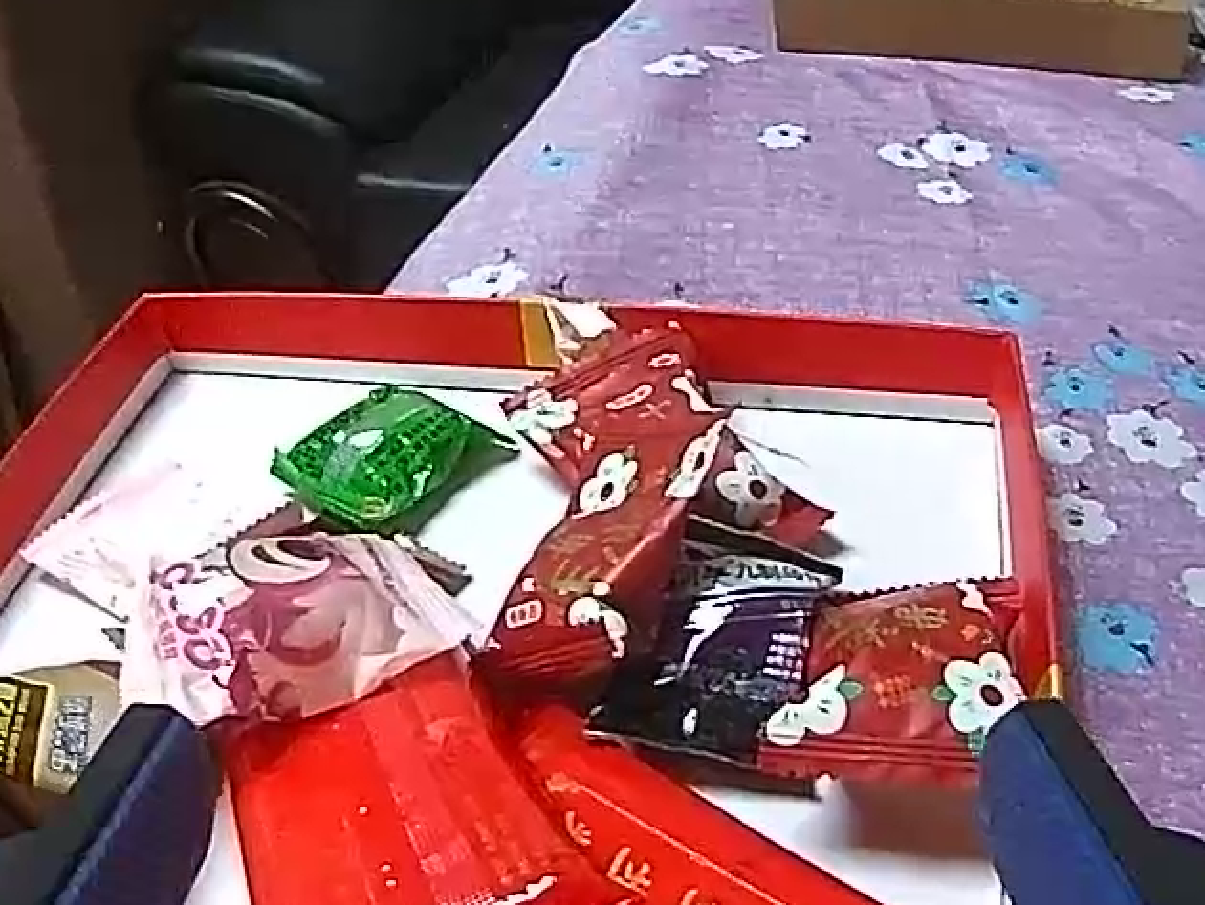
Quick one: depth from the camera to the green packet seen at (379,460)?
About 29.5 centimeters from the camera.
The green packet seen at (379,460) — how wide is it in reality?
I'd say 4.5 centimeters.
